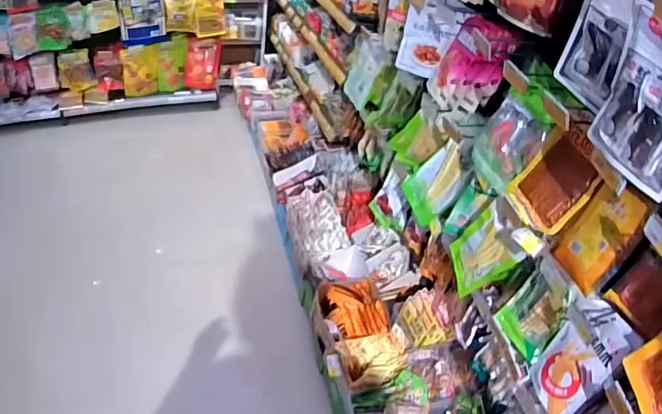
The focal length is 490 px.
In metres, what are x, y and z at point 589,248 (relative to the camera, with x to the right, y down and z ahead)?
(0.525, 0.079, 0.884)

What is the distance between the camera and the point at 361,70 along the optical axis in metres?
1.719

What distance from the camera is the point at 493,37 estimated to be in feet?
3.984

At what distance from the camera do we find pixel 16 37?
2.006m

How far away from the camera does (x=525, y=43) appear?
1.168 metres

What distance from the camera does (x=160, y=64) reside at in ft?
8.176

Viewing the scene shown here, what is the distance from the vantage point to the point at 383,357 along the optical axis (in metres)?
1.423

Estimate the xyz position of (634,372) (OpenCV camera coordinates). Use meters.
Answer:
(0.574, 0.285, 0.733)

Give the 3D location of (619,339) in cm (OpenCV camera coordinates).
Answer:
(60.3, 25.4, 84.4)

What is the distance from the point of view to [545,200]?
1.027m

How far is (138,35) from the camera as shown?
2.346m

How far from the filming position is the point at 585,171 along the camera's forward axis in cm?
96.4
